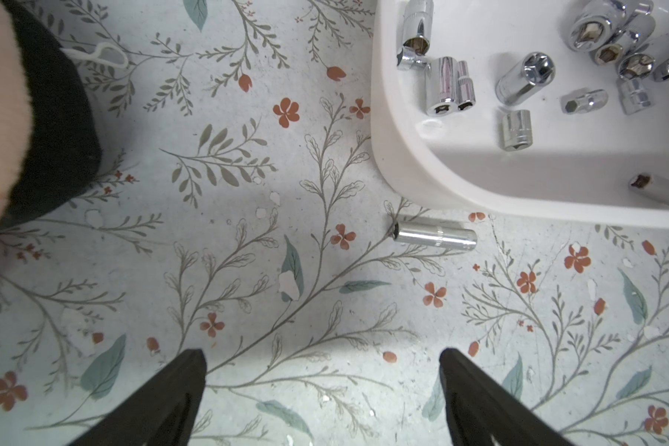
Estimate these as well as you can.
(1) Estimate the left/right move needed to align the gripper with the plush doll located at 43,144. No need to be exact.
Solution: 11 cm to the left
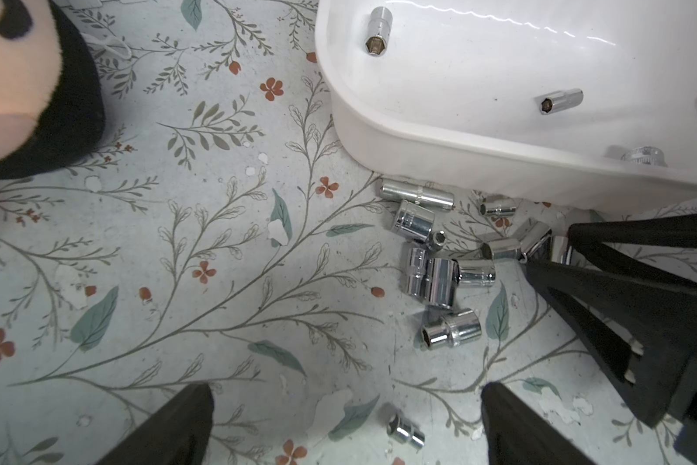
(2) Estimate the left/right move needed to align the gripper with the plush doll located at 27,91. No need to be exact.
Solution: 14 cm to the left
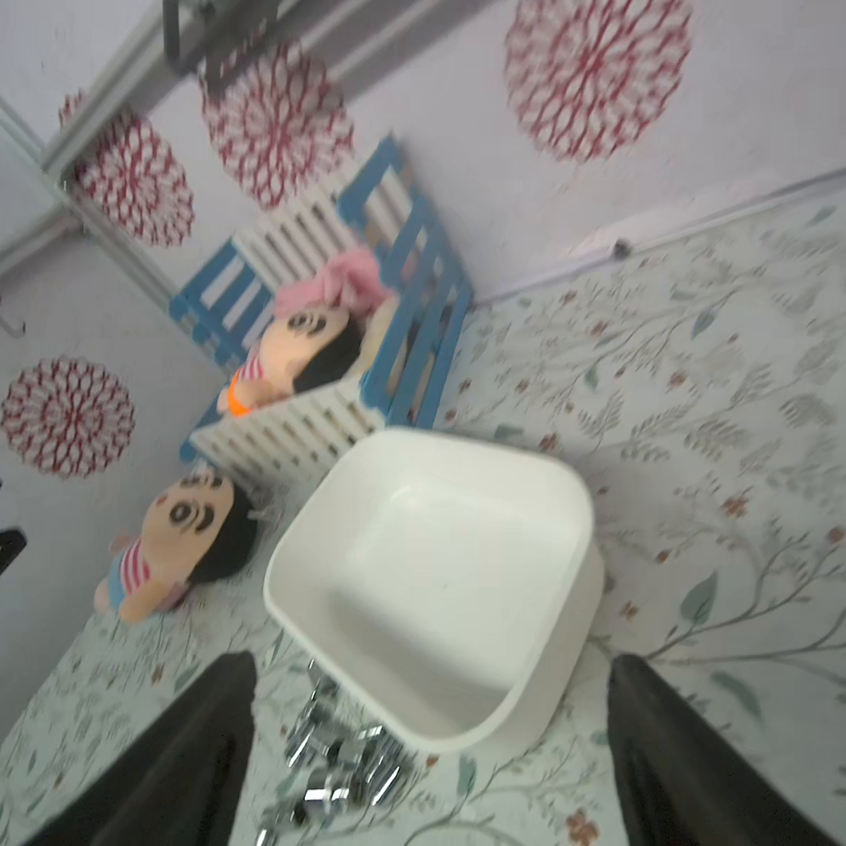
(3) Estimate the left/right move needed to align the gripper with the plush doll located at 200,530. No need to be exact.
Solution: 23 cm to the left
